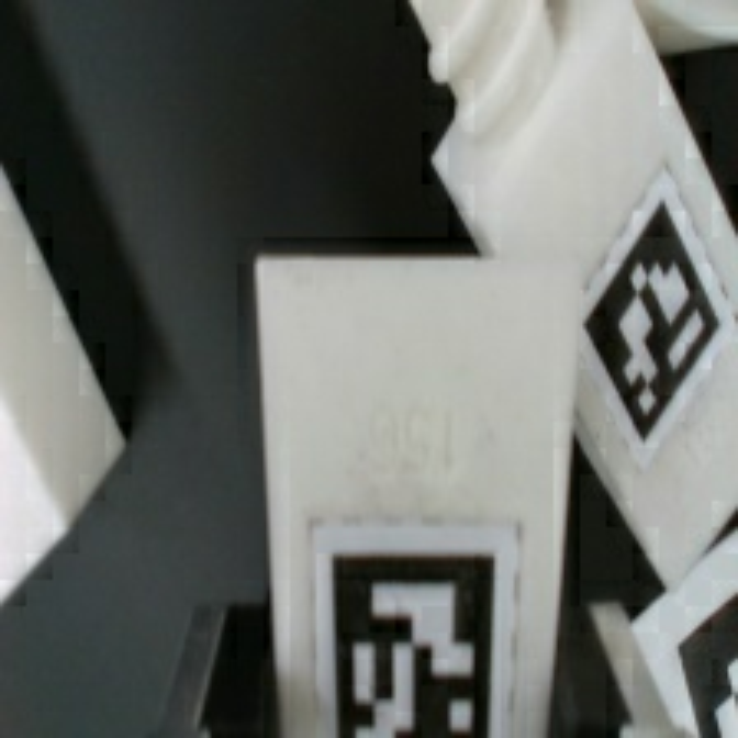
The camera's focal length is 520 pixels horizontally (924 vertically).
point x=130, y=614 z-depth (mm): 148
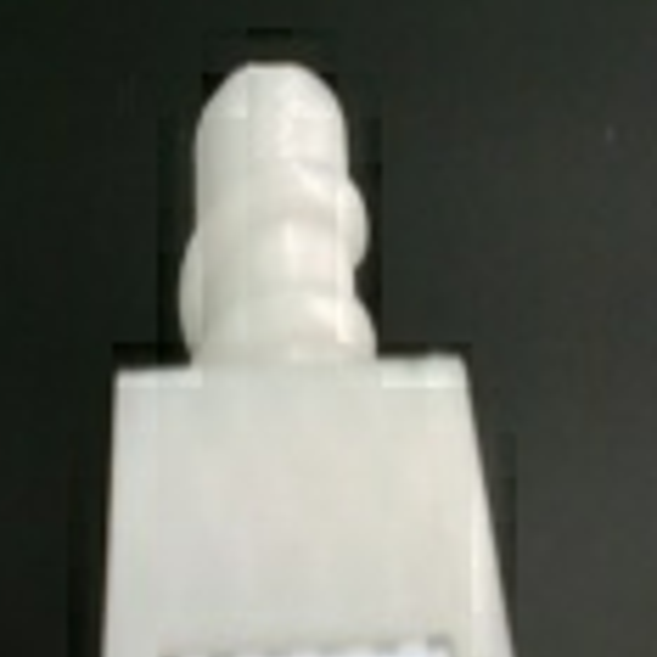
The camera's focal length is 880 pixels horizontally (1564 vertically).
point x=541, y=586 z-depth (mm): 126
